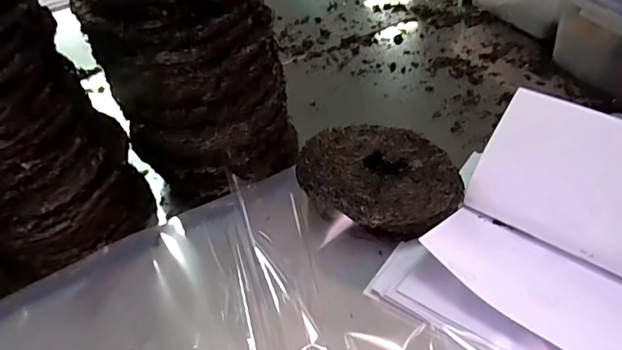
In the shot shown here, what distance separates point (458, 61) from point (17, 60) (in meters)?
0.719

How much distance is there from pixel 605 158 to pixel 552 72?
0.400m

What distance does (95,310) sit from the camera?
1.795 feet

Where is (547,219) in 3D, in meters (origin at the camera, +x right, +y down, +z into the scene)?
(0.295, 0.055, 0.567)

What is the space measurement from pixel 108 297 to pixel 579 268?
55.0 cm

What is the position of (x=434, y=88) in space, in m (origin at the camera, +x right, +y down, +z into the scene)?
(0.228, -0.155, 0.872)

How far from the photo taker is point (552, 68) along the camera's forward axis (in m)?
0.880

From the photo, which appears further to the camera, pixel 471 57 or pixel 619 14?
pixel 471 57

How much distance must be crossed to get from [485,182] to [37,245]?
0.544m

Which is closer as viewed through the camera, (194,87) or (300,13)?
(194,87)

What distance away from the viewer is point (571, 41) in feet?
2.691

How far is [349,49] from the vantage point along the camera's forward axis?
100.0 cm

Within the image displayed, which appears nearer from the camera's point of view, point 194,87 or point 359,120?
point 194,87

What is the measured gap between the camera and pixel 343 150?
63.5cm

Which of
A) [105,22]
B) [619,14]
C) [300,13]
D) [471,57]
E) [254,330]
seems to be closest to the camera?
[254,330]

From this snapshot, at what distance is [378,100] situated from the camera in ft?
2.803

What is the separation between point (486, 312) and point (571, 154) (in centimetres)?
22.8

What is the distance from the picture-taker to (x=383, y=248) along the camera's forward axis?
1.893ft

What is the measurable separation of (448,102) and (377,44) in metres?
0.239

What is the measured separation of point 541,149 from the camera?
0.566m

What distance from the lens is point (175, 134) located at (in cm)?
59.1

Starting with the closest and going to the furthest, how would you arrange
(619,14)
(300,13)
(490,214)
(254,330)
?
(254,330)
(490,214)
(619,14)
(300,13)

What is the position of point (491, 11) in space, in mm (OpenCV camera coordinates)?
(399, -355, 1048)
